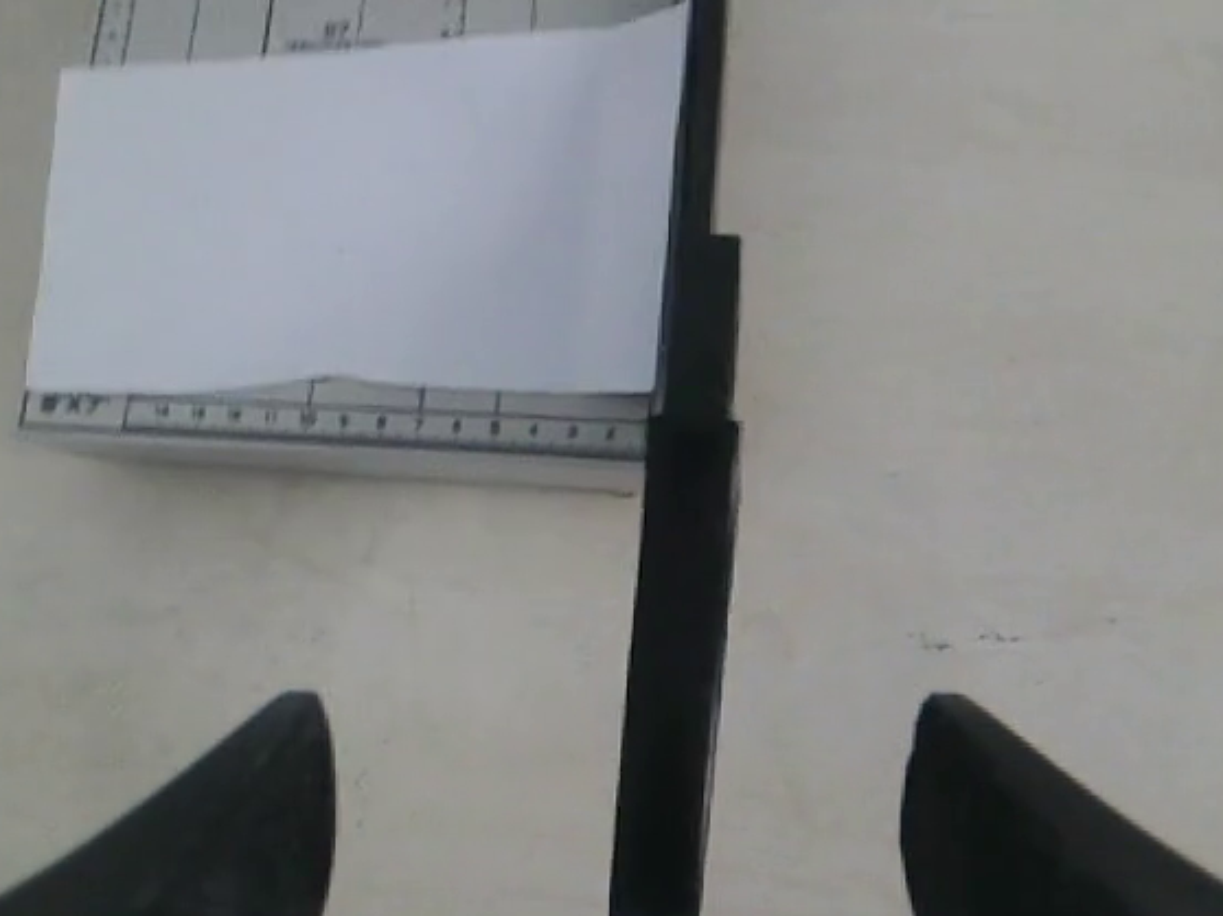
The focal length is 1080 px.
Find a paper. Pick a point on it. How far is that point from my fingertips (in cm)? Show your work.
Where the fingertips would meet: at (623, 773), depth ~ 12.1 cm
Paper: at (410, 213), depth ~ 29.1 cm
Ahead = object depth - fingertip depth = 29.1 - 12.1 = 17.0 cm
Right of the fingertips ~ -5.7 cm
Down from the fingertips ~ -10.2 cm
Total distance = sqrt(ahead**2 + right**2 + down**2) = sqrt(17.0**2 + (-5.7)**2 + (-10.2)**2) = 20.6 cm
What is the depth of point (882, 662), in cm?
28.4
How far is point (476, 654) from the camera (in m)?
0.300
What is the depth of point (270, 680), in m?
0.306
